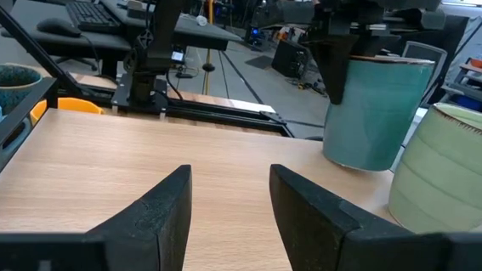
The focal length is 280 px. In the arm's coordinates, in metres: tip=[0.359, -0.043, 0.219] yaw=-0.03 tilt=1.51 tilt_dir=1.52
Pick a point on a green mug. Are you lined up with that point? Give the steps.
Green mug: pixel (441, 172)
Going straight down, the gripper lands: below the picture
Offset right in the picture ≈ 0.178 m
Offset up in the picture ≈ 0.084 m
Picture right, in the arm's axes = (cos(yaw), sin(yaw)) = (cos(-0.03), sin(-0.03)) = (1.000, -0.030)
Picture up, in the arm's axes = (-sin(yaw), cos(yaw)) = (0.030, 1.000)
Move = offset right × picture right + offset up × picture up = 0.178 × (1.000, -0.030) + 0.084 × (0.030, 1.000) = (0.181, 0.079) m
New position = tip + move = (0.359, -0.043) + (0.181, 0.079) = (0.540, 0.036) m
Distance to move = √(0.181² + 0.079²) = 0.197 m
Lined up (within 0.02 m)? 0.197 ≥ 0.02, so no
